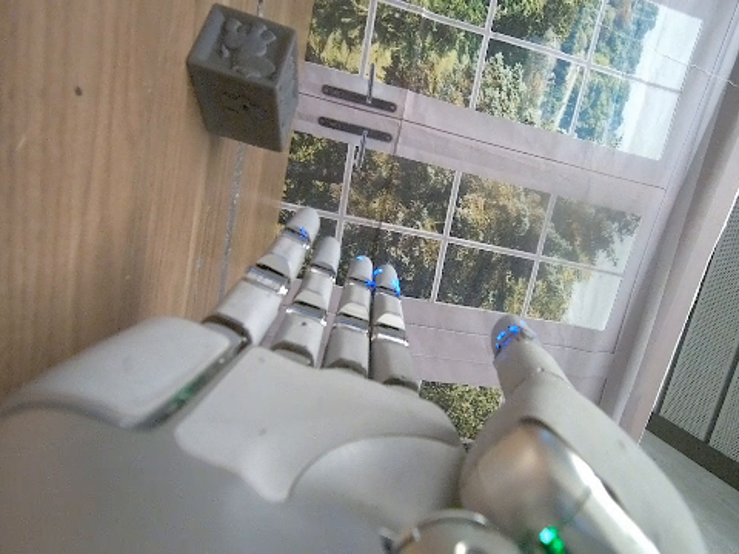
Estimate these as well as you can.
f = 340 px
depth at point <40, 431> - 5 centimeters.
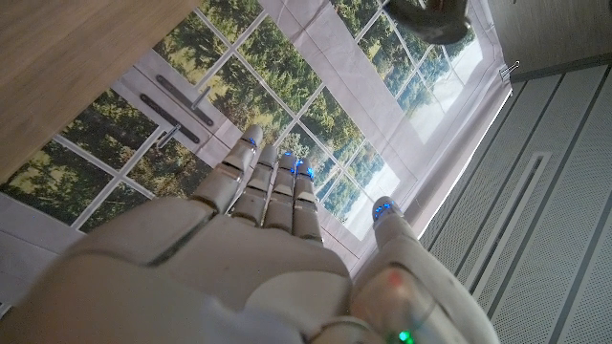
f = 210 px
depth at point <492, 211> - 132 centimeters.
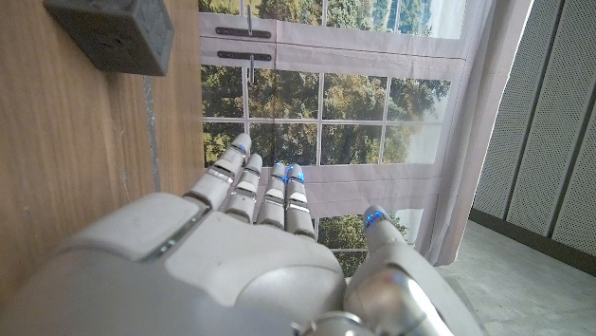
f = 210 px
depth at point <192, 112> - 45 centimeters.
